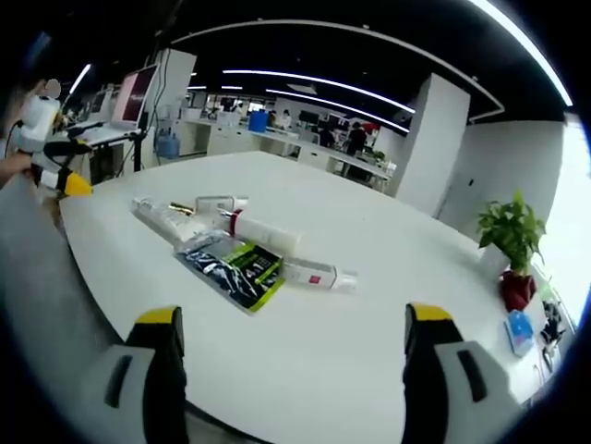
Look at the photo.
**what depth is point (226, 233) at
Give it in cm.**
33.5 centimetres

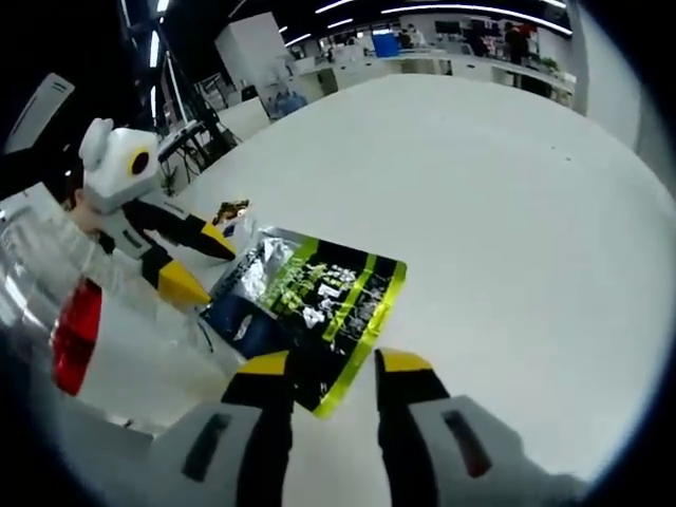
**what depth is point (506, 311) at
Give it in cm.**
11.0 centimetres

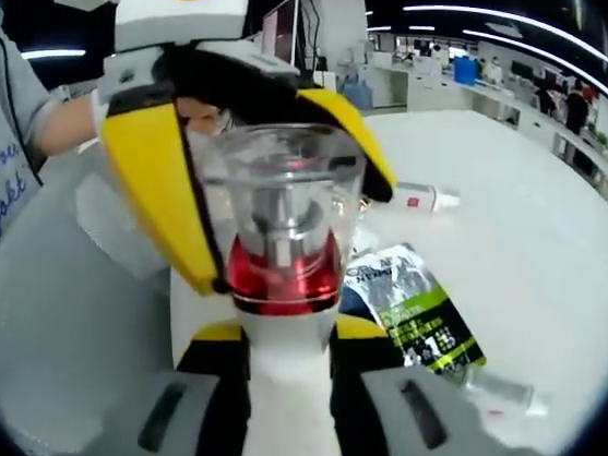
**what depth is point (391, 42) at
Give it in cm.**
377.2 centimetres

